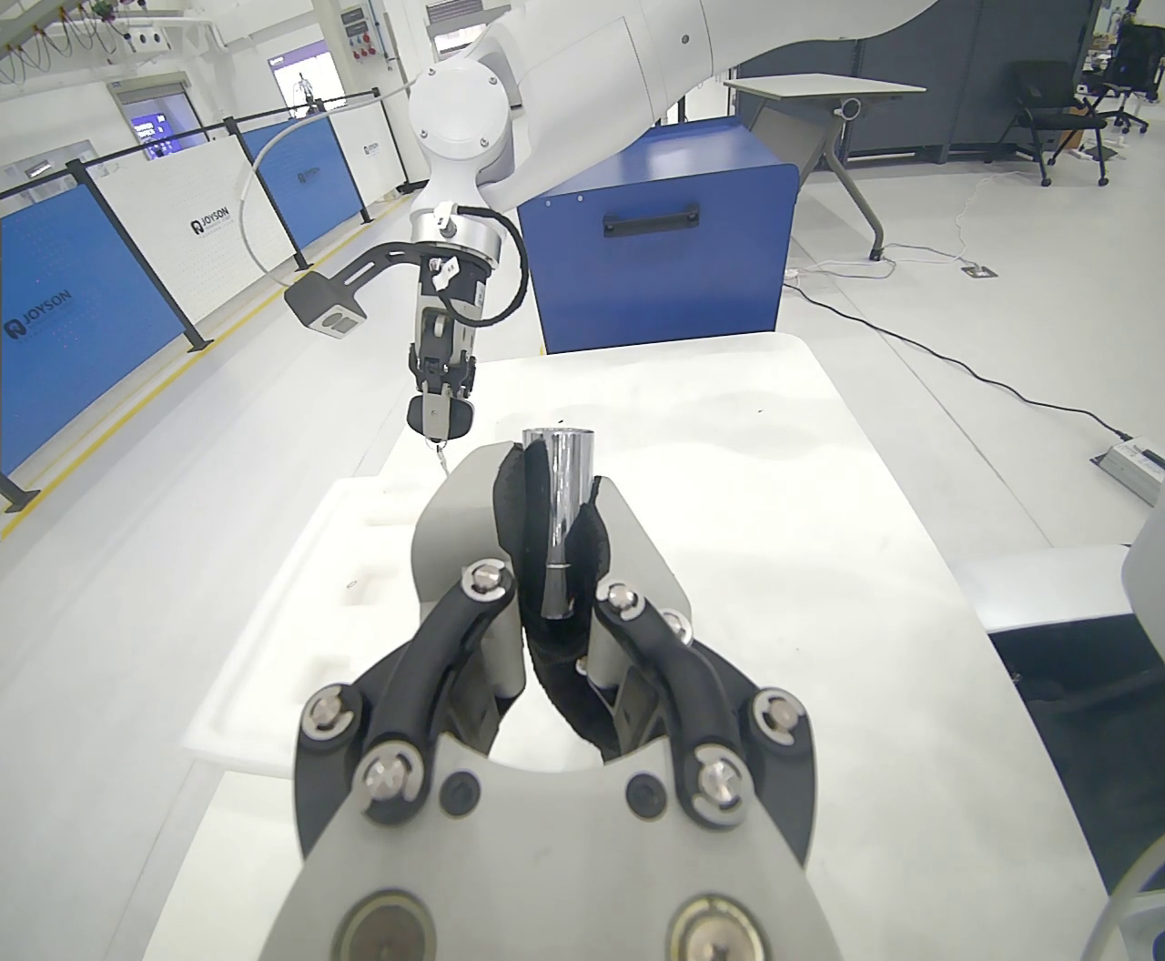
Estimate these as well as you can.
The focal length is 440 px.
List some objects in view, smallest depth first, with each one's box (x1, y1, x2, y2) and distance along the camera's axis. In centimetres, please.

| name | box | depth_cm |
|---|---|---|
| white folding table | [147, 334, 1105, 961] | 23.6 |
| white foam tray | [186, 478, 429, 777] | 40.3 |
| blue metal cabinet | [519, 117, 799, 353] | 64.1 |
| white folding table | [727, 73, 926, 260] | 198.7 |
| white barrier panel | [98, 137, 293, 322] | 266.5 |
| blue barrier panel | [242, 119, 361, 248] | 377.6 |
| white barrier panel | [330, 103, 407, 206] | 451.8 |

